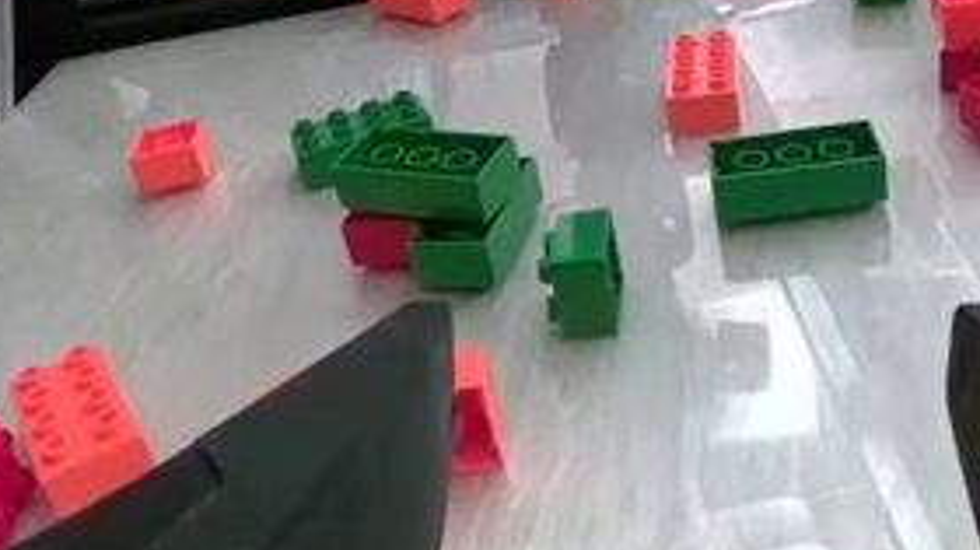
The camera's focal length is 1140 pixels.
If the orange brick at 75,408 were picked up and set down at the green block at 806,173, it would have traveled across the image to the right.
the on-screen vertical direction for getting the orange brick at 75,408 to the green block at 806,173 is up
